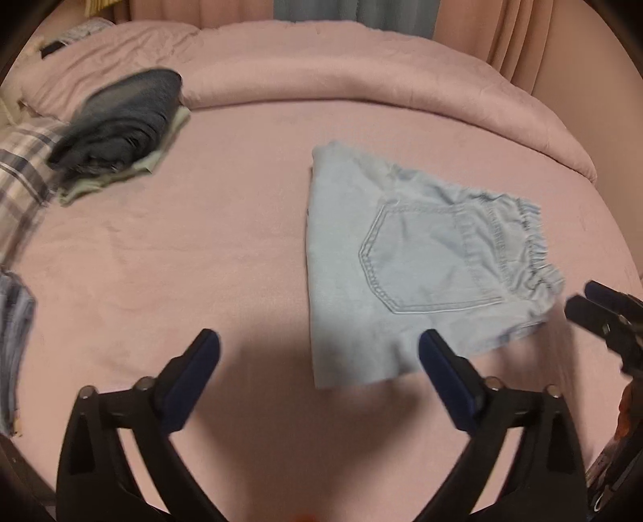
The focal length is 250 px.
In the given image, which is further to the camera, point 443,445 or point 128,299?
point 128,299

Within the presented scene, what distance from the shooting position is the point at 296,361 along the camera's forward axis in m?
0.161

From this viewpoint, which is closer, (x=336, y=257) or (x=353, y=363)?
(x=353, y=363)

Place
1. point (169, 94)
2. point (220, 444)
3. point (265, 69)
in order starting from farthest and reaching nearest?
point (265, 69) > point (169, 94) > point (220, 444)

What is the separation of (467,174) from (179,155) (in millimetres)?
416

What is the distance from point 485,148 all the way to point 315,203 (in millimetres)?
370

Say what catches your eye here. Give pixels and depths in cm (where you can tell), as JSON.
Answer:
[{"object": "rolled pink duvet", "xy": [362, 80], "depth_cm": 35.0}, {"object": "pink bed sheet", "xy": [201, 261], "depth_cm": 20.0}, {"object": "plaid cloth", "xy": [20, 173]}]

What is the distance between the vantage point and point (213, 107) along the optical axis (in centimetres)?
37.4

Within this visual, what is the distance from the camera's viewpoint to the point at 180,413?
63 millimetres

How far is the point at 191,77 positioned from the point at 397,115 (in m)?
0.398

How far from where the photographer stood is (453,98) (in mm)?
357

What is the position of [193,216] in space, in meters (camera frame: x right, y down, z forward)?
(-0.132, -0.045, 0.228)

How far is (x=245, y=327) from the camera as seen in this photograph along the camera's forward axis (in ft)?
0.562

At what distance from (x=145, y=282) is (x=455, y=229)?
0.985ft

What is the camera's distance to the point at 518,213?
248 mm

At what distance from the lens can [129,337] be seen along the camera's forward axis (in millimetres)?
155

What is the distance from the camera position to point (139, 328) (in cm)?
16.1

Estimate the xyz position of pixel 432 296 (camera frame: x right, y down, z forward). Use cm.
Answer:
(8.7, 2.9, 18.0)
